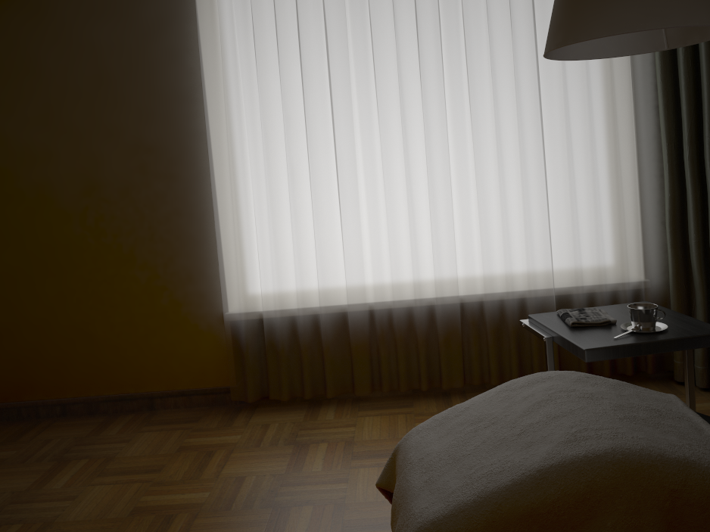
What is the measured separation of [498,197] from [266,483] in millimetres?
1645

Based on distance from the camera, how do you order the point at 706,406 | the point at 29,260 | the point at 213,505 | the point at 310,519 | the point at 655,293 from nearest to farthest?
the point at 310,519
the point at 213,505
the point at 706,406
the point at 655,293
the point at 29,260

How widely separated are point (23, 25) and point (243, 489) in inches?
97.3

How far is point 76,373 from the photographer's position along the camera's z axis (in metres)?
3.53

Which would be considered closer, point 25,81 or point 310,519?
point 310,519

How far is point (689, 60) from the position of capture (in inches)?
112

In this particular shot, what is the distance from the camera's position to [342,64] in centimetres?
311

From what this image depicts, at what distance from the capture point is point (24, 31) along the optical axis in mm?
3269

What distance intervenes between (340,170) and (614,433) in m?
1.96

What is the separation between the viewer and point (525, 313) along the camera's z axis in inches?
129

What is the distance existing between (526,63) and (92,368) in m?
2.65

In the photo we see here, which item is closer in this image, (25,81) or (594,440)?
(594,440)

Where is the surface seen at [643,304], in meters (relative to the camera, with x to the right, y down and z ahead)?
(1.00, 0.13, 2.33)

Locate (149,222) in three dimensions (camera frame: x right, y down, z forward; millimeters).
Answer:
(-1037, -219, 3383)

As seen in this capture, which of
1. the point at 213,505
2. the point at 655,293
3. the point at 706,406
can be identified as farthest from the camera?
the point at 655,293

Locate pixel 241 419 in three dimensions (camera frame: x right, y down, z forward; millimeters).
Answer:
(-541, 732, 3284)

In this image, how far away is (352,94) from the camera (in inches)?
125

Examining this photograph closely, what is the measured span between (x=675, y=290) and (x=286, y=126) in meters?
1.98

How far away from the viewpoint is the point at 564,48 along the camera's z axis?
1.86 metres

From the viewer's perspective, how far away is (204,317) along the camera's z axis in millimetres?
3442

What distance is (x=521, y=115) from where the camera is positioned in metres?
3.09

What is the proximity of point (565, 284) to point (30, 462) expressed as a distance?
2.56 meters

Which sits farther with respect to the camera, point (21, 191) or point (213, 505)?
point (21, 191)
